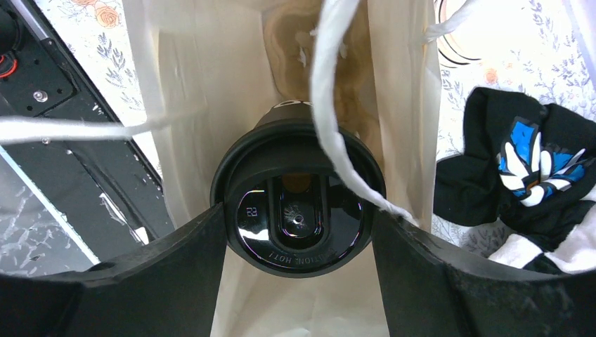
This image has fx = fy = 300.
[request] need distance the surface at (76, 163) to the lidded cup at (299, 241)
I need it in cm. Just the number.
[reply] 38.0
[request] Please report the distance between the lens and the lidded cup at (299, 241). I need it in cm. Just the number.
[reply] 14.8
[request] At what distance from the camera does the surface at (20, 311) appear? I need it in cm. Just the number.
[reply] 4.3
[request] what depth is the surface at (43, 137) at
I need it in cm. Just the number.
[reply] 37.4
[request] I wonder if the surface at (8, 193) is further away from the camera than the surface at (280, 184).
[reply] yes
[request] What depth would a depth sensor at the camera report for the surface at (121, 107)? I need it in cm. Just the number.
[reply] 39.6
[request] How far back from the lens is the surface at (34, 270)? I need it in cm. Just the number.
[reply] 39.4
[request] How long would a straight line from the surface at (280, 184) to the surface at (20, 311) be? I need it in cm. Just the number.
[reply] 10.2
